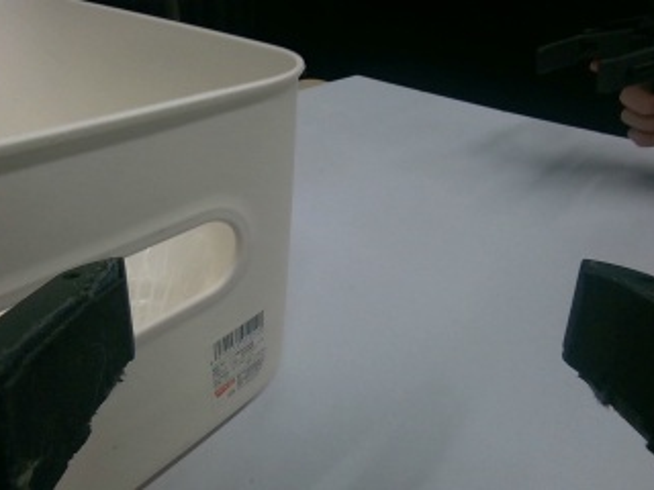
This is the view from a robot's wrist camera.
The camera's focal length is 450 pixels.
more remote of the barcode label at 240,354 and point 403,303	point 403,303
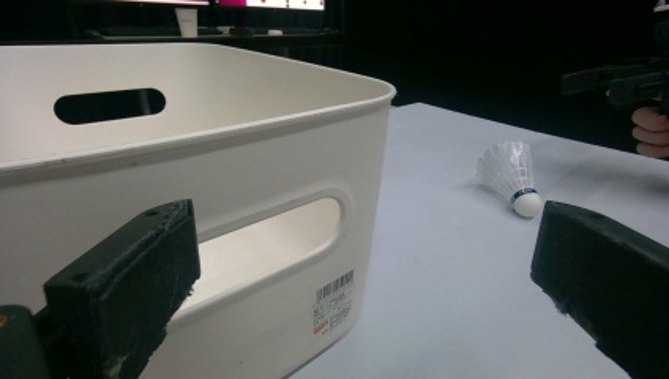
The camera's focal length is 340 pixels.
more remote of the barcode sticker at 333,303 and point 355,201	barcode sticker at 333,303
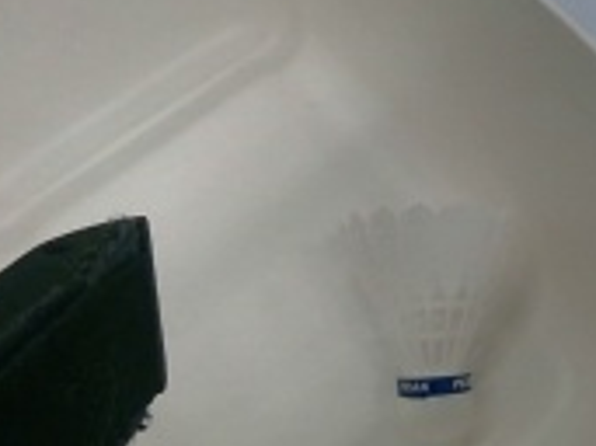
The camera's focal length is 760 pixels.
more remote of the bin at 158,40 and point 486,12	bin at 158,40
